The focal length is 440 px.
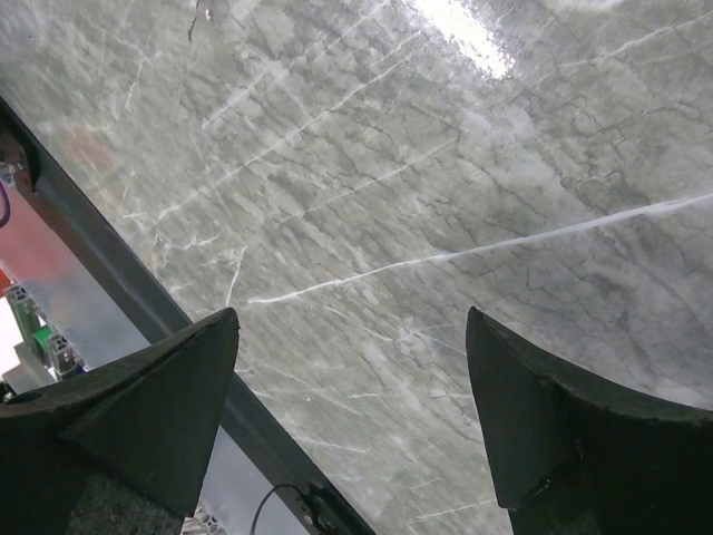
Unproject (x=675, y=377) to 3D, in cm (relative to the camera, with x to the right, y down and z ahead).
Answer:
(10.6, 3.8, 14.8)

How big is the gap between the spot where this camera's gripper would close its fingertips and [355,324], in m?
0.094

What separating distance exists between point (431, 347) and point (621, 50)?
0.468 feet

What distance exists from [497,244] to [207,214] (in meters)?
0.191

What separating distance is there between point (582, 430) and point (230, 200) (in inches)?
9.03

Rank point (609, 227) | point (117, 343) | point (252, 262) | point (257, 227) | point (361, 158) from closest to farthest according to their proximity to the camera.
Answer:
1. point (609, 227)
2. point (361, 158)
3. point (257, 227)
4. point (252, 262)
5. point (117, 343)

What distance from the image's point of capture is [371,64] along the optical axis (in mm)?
160

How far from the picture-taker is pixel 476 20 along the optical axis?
0.434ft

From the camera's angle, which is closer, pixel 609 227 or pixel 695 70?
pixel 695 70

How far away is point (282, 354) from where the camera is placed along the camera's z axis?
310 millimetres

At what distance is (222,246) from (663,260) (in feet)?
0.796

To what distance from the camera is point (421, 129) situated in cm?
16.1

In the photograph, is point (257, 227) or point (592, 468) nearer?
point (592, 468)

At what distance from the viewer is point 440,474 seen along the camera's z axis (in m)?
0.262

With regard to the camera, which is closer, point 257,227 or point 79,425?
point 79,425

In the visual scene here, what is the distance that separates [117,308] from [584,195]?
49.0 centimetres

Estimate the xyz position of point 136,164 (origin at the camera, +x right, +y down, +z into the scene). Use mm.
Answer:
(-161, -71, 306)

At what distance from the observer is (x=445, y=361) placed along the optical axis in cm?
21.3

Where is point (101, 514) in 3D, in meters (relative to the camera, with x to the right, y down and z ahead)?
(-0.046, 0.044, 0.076)

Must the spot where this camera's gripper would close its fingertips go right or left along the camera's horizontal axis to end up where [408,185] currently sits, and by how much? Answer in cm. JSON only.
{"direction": "right", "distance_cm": 2.3}

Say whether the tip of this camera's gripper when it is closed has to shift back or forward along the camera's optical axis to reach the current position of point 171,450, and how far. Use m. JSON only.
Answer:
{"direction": "back", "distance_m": 0.050}

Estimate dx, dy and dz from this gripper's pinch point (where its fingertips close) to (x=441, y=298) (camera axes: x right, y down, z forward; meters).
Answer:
(0.039, -0.004, 0.045)

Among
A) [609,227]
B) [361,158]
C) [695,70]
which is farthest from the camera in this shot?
[361,158]

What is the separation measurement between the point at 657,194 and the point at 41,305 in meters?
0.905

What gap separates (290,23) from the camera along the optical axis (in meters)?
0.173

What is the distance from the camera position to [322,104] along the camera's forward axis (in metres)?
0.182

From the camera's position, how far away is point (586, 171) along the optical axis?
0.440 feet
